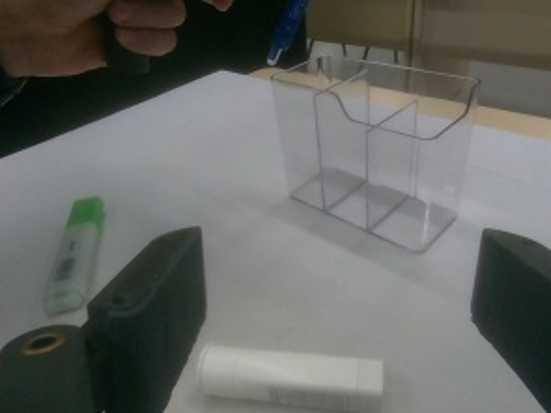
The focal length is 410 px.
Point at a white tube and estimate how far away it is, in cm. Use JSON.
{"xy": [290, 380], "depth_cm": 18.8}
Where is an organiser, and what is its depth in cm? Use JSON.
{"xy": [378, 148], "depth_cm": 24.6}
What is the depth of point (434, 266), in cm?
26.6
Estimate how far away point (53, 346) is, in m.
0.062
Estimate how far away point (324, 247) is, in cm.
29.0
